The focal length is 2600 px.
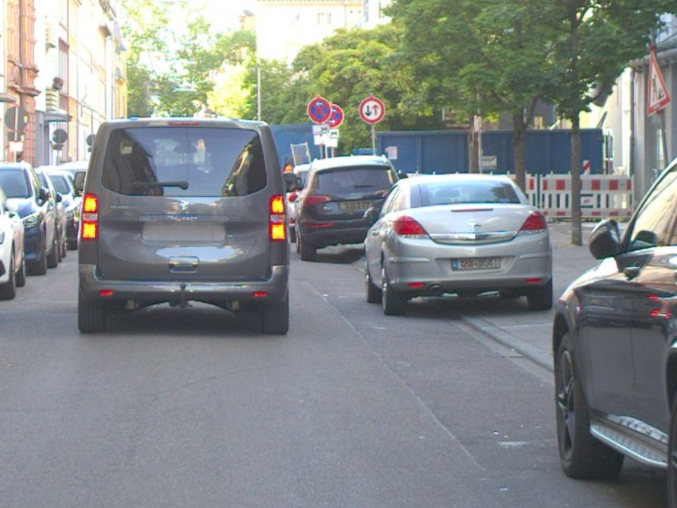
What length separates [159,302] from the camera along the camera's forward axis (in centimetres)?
2170

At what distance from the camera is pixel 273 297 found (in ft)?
70.4

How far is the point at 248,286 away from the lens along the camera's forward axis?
21840mm

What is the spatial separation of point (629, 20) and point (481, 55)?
727 centimetres

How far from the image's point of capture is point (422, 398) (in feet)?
55.3

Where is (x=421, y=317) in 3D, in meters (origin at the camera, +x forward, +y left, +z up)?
(26.14, -0.83, -0.63)

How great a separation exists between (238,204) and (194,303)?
0.90m

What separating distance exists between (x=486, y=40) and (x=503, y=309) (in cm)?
2295

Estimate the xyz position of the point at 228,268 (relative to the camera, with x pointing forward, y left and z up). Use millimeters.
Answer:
(21863, 924, -125)

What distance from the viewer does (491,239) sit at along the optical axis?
25528 mm

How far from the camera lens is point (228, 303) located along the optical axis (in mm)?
21746

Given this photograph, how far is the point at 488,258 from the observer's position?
25692 mm

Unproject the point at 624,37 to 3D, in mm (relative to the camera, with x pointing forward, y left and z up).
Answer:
(41298, -4523, 3393)

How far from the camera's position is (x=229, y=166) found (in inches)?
862

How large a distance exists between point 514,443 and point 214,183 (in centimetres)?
793

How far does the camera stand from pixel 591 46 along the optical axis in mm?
42331

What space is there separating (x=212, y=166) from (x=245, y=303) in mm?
1175
